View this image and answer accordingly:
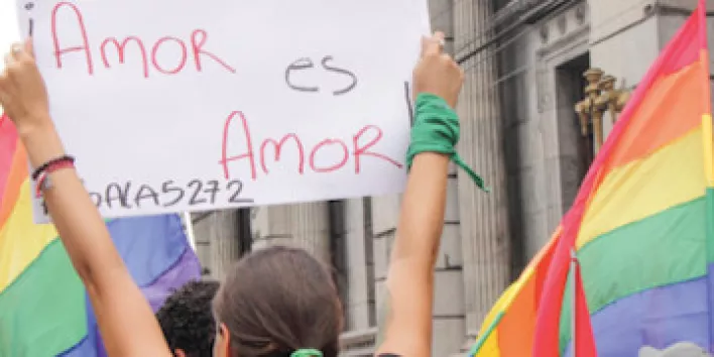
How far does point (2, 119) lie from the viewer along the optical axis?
20.6ft

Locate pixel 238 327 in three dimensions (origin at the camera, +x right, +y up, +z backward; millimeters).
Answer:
(-211, -265, -2527)

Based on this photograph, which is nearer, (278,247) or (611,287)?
(278,247)

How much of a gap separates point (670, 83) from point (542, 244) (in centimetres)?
818

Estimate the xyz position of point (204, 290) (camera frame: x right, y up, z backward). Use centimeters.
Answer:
(-49, -36, -452)

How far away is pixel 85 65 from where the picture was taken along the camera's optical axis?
3600 mm

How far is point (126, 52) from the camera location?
11.7 ft

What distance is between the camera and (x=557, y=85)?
12.7 meters

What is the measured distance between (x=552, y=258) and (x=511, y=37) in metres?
8.25

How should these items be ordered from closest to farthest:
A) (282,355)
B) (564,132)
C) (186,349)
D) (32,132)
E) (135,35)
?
(282,355), (32,132), (135,35), (186,349), (564,132)

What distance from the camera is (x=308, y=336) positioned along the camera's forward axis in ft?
8.25

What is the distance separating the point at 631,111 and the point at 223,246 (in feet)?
66.4

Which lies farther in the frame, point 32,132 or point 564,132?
point 564,132

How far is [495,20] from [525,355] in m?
8.39

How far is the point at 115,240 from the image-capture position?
623 cm

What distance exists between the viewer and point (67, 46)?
3.56 metres

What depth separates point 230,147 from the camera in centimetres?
347

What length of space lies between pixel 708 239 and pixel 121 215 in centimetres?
209

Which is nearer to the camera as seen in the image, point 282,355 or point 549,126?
point 282,355

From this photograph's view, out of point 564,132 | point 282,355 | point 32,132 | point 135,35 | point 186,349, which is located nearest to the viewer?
point 282,355

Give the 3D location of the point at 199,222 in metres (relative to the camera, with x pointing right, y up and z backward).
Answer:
(-3.04, -0.85, -27.31)

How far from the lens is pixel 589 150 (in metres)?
12.6

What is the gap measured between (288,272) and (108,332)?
39 cm
